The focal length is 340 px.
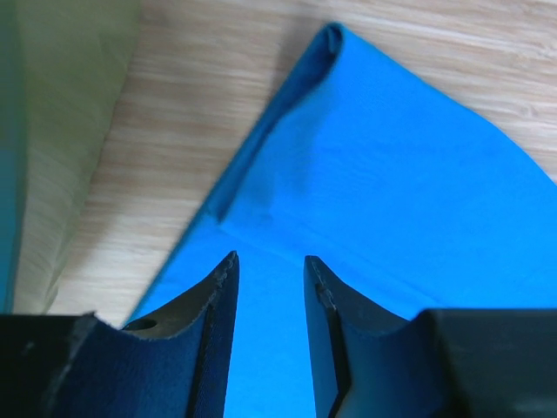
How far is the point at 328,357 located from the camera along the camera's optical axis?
80 mm

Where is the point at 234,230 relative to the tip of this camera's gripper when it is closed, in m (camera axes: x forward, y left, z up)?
(0.038, 0.021, 0.008)

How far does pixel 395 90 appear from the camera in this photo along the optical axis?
0.539 feet

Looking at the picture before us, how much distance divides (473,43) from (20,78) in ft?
0.668

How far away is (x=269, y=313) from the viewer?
0.216 metres

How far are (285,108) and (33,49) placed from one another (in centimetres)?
10.7

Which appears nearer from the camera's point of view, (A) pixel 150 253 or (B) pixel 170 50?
(B) pixel 170 50

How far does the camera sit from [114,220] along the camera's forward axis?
0.575 feet

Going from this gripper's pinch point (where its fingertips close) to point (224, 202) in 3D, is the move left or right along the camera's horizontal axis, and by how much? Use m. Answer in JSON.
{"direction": "left", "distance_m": 0.026}

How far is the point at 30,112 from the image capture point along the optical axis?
14.7cm

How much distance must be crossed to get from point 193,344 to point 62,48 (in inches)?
5.50

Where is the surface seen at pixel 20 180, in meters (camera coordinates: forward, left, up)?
(0.159, 0.122, 0.014)

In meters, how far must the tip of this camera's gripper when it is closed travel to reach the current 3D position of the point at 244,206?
0.041

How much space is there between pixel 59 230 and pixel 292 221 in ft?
0.397

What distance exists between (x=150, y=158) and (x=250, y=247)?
2.79 inches

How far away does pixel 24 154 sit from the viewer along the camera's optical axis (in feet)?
0.506

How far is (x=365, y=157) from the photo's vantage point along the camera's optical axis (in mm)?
178

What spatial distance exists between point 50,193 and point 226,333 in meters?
0.120

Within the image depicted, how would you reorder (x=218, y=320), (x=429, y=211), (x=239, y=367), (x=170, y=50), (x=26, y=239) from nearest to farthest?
(x=218, y=320) < (x=170, y=50) < (x=26, y=239) < (x=429, y=211) < (x=239, y=367)

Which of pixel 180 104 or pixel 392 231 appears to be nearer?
pixel 180 104

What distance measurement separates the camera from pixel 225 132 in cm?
16.4

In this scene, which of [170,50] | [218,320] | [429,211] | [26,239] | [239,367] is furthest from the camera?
[239,367]

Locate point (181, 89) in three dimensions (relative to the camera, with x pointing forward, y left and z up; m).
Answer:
(0.153, 0.044, 0.055)

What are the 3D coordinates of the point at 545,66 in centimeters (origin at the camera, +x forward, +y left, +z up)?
(17.1, -13.4, 7.3)

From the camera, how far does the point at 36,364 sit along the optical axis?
0.100 ft

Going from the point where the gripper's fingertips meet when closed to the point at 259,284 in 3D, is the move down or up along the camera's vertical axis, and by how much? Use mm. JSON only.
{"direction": "down", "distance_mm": 26}

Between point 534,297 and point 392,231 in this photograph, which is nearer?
point 392,231
